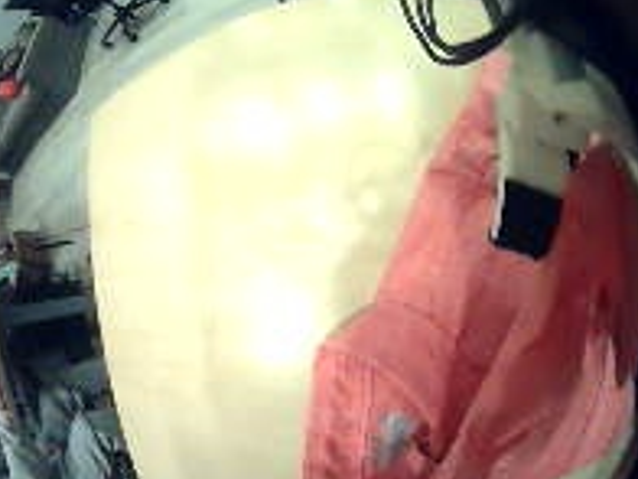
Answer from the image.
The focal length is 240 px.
The distance between the lens and point (40, 187) is 142.0 cm.
From where the picture was taken, point (366, 477) is about 11.2 cm away.
From the viewpoint of this photo, point (327, 229) is 15.9 cm away.
